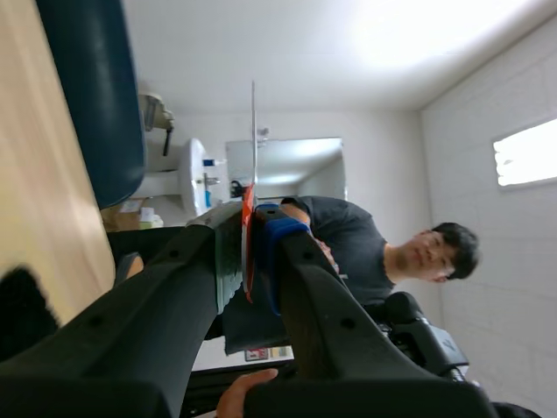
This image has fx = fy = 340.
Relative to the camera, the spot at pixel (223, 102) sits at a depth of 2.45 m.
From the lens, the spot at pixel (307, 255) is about 0.09 m away.
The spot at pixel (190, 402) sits 0.82 m from the camera.
